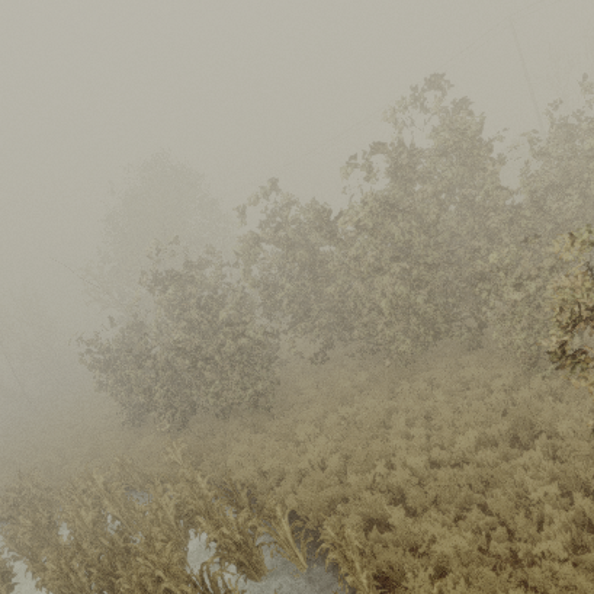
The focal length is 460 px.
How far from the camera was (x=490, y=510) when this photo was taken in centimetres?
838

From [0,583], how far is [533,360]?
14.9m

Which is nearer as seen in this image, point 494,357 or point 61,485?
point 494,357

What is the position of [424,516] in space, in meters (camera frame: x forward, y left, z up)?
(8.24, -2.23, -3.93)

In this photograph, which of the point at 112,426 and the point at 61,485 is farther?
the point at 112,426

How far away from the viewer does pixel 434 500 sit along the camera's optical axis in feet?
30.0

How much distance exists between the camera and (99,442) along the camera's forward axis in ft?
66.5

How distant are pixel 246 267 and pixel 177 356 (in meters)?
4.16

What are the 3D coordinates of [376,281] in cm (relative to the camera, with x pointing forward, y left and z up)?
(1360, -218, 38)

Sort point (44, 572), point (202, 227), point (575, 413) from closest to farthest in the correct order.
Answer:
point (575, 413), point (44, 572), point (202, 227)

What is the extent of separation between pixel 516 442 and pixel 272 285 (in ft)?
31.5

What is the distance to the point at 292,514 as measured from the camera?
10382mm

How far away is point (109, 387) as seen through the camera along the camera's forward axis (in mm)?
19642

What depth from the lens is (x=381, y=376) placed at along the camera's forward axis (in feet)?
50.8

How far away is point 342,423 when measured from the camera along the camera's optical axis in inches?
510

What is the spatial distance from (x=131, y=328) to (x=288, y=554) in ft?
52.3

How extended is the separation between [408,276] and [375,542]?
6983 millimetres

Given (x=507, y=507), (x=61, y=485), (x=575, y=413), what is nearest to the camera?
(x=507, y=507)

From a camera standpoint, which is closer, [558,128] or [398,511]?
[398,511]

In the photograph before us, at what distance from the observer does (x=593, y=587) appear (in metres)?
5.78

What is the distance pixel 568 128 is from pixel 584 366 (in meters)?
12.5

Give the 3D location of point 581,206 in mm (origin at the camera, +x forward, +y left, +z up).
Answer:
(14102, -7816, 2411)
